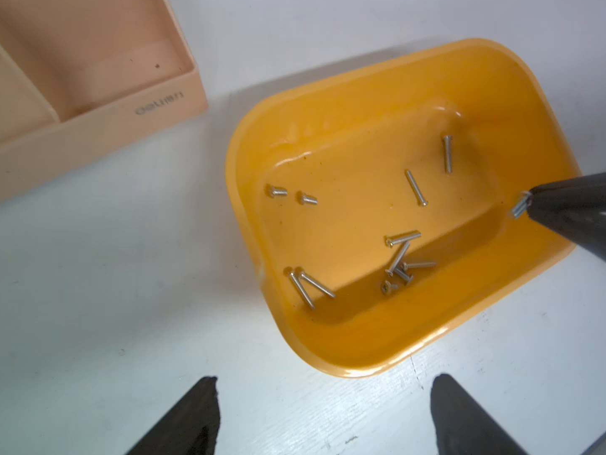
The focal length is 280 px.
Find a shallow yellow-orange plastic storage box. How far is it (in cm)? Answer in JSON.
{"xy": [366, 89], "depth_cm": 19.9}
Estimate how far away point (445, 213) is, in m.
0.26
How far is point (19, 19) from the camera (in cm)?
15.3
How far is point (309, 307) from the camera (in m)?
0.22
